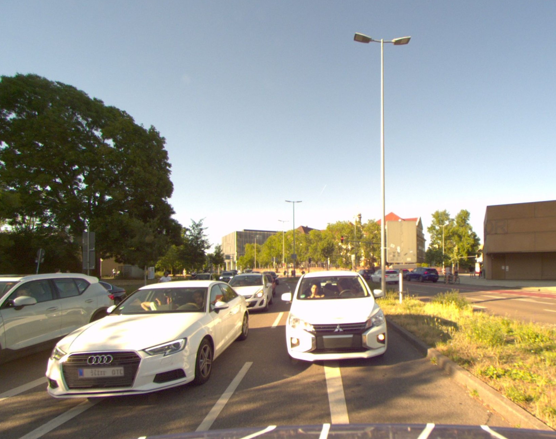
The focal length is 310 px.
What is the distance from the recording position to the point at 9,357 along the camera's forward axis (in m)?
5.29

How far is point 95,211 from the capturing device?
98.4ft

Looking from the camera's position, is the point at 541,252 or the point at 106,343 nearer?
the point at 106,343

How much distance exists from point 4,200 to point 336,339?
13.2m

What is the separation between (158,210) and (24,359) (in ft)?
94.1

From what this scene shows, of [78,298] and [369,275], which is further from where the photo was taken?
[369,275]

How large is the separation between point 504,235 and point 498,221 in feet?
4.84

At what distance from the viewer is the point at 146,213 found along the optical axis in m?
34.2

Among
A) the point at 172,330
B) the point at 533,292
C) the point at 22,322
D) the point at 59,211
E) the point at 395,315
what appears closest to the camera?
the point at 172,330

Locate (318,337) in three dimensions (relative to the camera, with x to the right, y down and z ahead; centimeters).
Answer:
(61, 175, 430)

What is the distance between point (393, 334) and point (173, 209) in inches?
1257

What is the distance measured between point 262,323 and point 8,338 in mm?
5820

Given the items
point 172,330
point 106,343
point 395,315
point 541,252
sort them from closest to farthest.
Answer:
point 106,343 < point 172,330 < point 395,315 < point 541,252

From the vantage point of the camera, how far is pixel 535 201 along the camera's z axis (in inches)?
1022

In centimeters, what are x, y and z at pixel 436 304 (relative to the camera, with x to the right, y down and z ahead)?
(554, 293, 967)

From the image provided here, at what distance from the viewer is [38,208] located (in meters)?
31.1

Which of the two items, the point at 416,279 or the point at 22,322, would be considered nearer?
the point at 22,322

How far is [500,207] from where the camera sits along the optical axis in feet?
90.6

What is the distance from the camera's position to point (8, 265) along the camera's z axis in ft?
111

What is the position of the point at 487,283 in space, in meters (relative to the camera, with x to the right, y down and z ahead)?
(19.51, 5.76, 25.24)

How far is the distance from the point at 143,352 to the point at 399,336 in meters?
4.92

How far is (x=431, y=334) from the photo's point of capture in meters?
5.73

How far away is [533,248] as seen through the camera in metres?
25.4
